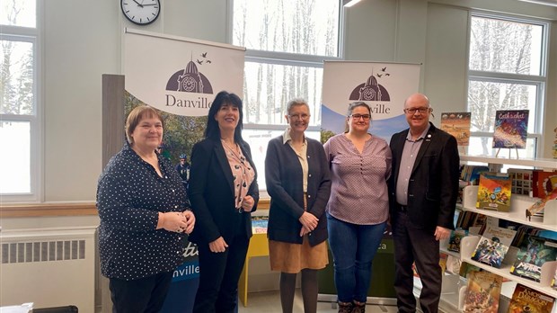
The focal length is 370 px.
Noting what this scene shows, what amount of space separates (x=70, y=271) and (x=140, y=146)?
1.62 m

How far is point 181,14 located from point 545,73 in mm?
4479

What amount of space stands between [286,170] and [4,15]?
262cm

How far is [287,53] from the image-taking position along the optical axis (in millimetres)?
3682

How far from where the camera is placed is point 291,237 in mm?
2160

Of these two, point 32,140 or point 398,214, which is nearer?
point 398,214

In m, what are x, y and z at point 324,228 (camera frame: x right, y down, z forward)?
(0.28, 0.44, 2.24)

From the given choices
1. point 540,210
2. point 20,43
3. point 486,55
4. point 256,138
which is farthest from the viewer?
point 486,55

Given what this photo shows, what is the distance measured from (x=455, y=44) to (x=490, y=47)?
61 centimetres

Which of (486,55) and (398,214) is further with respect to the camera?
(486,55)

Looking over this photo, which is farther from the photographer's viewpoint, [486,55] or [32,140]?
[486,55]

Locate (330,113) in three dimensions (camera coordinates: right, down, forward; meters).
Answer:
(0.45, -0.37, 3.19)

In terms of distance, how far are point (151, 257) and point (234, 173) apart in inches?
24.1

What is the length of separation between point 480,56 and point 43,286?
16.3 ft

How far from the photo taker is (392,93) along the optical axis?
320 cm

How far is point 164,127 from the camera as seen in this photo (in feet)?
7.47

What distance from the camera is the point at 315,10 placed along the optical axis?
382 centimetres

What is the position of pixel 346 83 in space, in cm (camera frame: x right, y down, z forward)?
(59, -64, 320)

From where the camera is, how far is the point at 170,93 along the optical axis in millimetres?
2281

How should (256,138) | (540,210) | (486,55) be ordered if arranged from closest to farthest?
1. (540,210)
2. (256,138)
3. (486,55)

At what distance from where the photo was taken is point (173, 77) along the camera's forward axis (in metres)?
2.29

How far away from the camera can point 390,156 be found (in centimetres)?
247

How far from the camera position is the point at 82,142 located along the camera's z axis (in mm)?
3018
